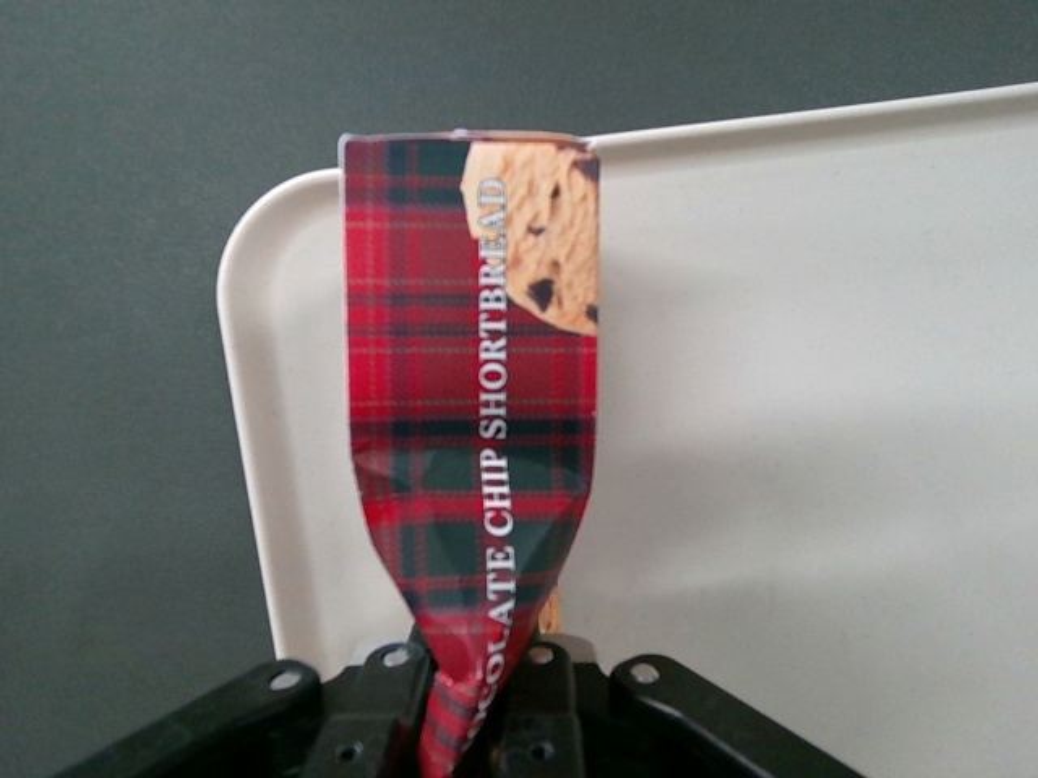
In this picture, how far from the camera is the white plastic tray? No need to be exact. 18 cm
